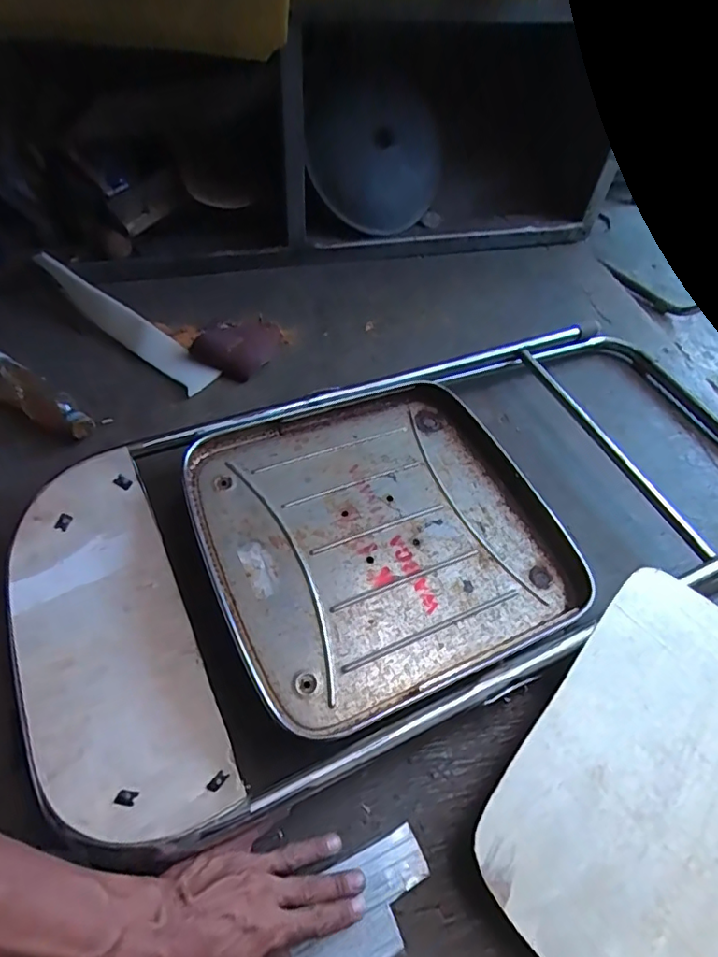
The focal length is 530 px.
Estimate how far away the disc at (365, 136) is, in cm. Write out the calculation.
Edges: (372, 64), (372, 237)
Physical span ≈ 32.2 cm
Span in pixels = 237 - 64 = 173 px
Distance from the camera = focal length * physical span / span in pixels = 530 * 32.2 / 173 = 98.6 cm
